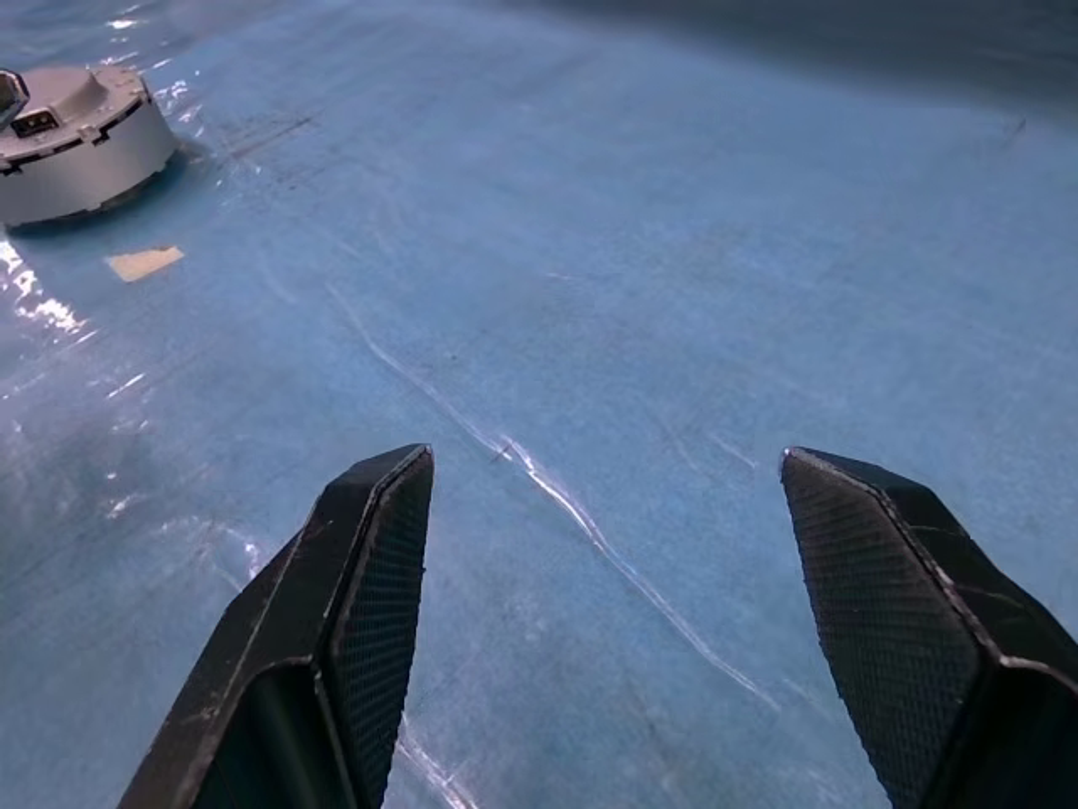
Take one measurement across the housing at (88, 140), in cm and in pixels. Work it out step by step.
Real span ≈ 6.9 cm
Edges: (87, 68), (89, 211)
Span in pixels = √((89 − 87)² + (211 − 68)²) = 143 px
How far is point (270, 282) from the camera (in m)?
0.250
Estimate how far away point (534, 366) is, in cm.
20.6
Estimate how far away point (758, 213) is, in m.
0.240
